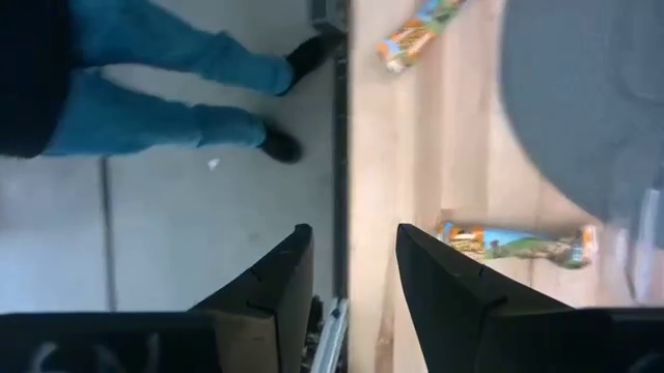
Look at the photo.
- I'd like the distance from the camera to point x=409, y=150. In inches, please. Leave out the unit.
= 13.6
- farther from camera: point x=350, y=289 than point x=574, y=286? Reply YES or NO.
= YES
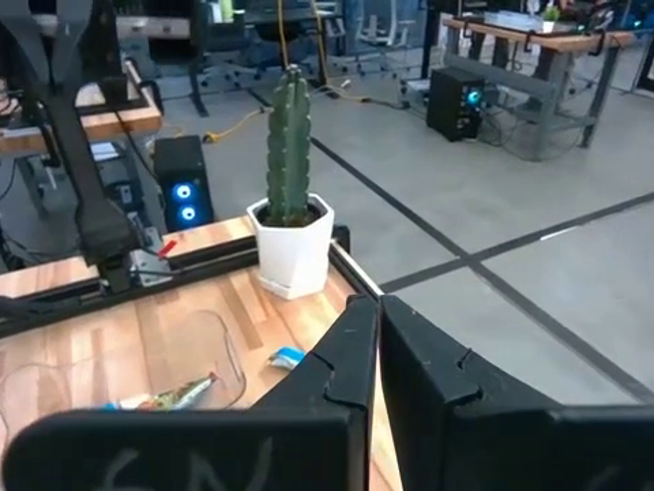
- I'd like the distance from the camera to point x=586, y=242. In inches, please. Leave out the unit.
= 93.7
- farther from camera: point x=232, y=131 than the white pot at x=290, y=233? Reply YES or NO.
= YES
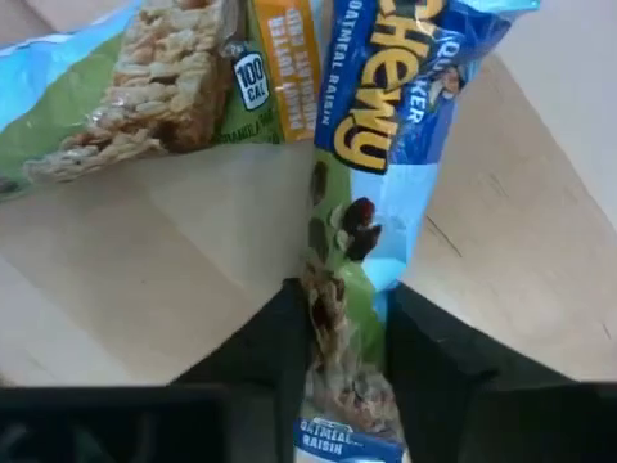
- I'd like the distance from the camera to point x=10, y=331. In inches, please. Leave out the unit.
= 4.8
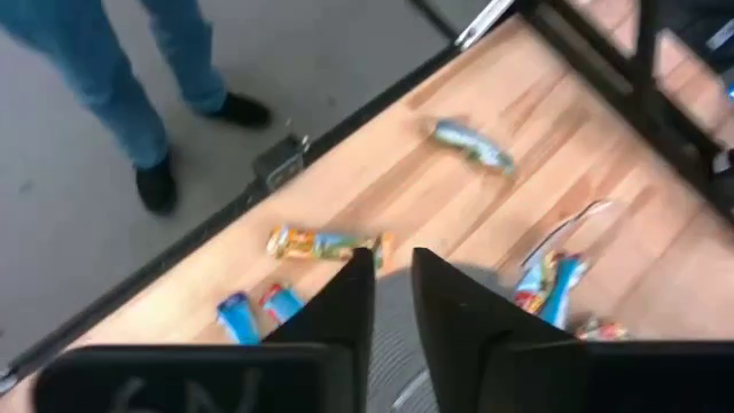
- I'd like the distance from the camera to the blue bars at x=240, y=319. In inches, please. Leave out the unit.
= 14.4
